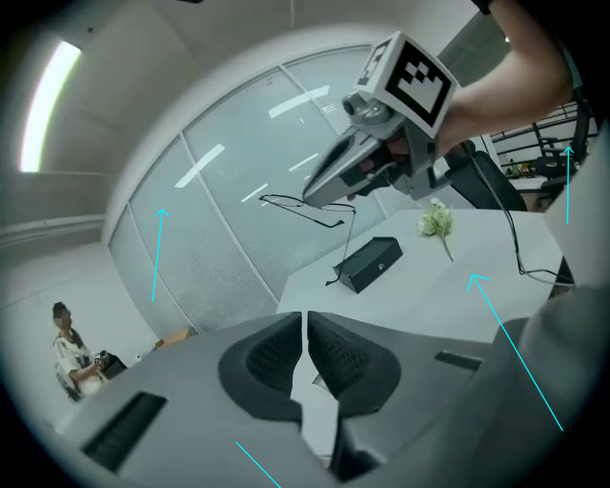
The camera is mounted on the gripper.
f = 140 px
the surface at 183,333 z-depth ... 111 centimeters.
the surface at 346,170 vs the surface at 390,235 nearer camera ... The surface at 346,170.
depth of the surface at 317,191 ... 16 centimeters.
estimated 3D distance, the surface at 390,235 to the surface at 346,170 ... 74 centimeters.
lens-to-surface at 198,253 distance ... 115 centimeters.
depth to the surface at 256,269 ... 114 centimeters.
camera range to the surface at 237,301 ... 122 centimeters.
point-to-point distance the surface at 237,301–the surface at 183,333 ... 78 centimeters.
